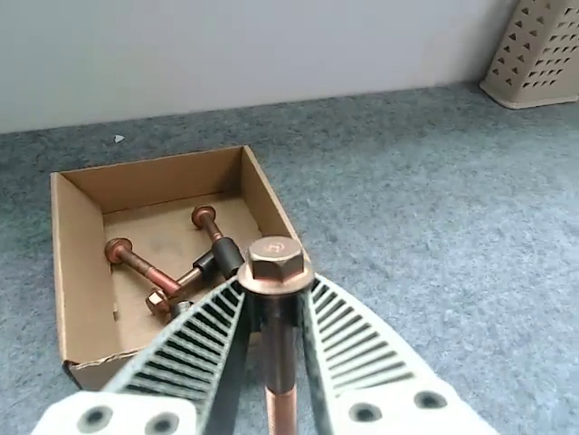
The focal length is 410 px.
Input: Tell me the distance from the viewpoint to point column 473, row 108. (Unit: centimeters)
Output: 55.0
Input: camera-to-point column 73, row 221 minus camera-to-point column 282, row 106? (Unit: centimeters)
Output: -20.7
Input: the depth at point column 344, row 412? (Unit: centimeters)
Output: 7.3
